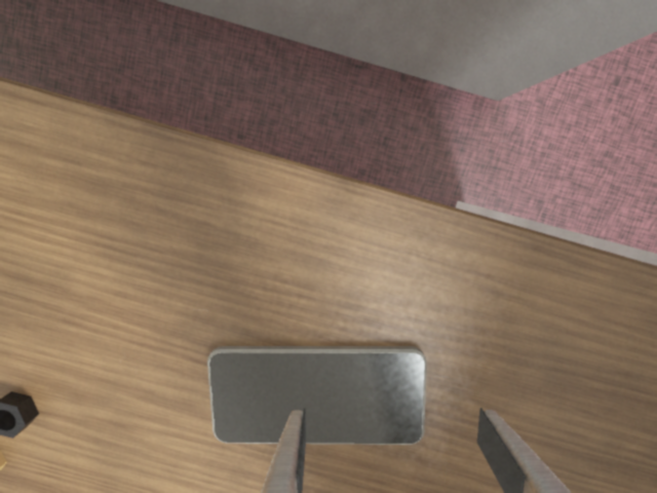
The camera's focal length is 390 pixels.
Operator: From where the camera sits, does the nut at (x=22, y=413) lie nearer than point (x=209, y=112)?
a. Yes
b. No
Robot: a
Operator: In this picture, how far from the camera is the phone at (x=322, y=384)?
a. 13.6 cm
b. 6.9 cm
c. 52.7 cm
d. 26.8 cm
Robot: d
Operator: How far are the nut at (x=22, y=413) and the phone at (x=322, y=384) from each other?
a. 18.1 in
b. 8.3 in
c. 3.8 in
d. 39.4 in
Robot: b
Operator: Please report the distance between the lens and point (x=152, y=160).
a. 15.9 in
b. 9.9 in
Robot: b
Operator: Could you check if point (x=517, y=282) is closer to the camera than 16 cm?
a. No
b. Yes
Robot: a
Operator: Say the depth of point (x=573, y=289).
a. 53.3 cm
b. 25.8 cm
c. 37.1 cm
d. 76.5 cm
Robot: b
